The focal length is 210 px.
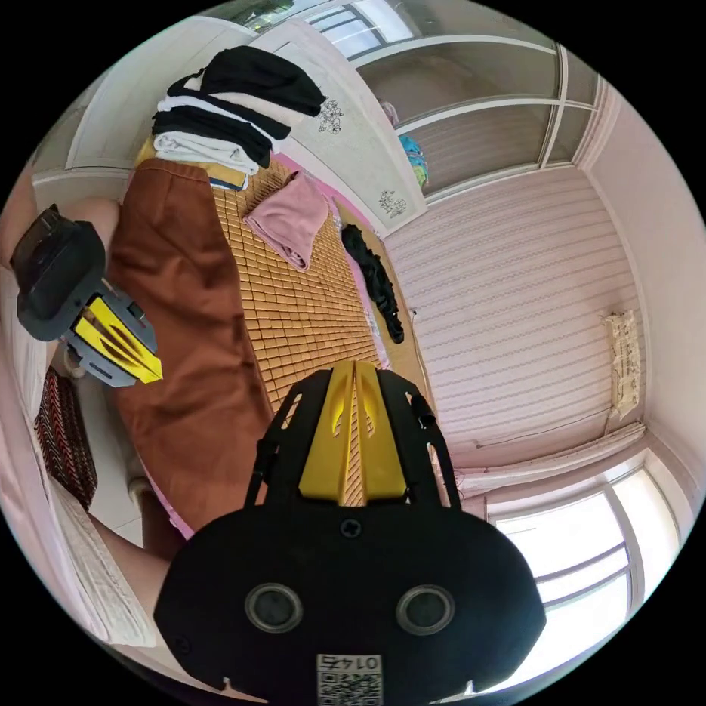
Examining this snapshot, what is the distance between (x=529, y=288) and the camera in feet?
4.036

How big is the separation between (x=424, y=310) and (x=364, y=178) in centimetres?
109.4

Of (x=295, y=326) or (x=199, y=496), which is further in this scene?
(x=295, y=326)

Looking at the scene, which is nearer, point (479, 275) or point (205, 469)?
point (205, 469)

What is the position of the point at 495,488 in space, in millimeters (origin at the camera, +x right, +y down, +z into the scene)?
(1123, 1044, 1219)

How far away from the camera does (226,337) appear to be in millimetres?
327

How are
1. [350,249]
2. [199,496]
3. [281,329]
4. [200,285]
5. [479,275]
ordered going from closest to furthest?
[199,496] → [200,285] → [281,329] → [350,249] → [479,275]

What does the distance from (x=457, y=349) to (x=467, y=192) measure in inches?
52.74

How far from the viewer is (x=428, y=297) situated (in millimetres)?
1655

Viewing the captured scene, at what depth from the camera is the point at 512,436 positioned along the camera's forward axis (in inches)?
54.05

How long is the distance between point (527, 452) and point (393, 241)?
2154mm

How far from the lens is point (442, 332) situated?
5.380 feet

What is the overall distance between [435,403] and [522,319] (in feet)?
3.165

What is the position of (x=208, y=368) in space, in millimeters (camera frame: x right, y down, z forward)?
(-232, 23, 293)

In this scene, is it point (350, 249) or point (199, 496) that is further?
point (350, 249)

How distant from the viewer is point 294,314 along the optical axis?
52.1cm

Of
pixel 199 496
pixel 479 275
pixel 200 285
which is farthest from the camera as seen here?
pixel 479 275

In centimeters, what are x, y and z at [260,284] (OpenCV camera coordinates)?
(-21.2, -16.0, 44.9)

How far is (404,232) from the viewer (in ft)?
5.379

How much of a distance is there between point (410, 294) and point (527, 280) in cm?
97.0

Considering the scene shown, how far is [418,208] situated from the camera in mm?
1426

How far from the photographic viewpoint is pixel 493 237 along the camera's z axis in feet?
4.273

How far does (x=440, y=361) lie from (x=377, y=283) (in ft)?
3.101
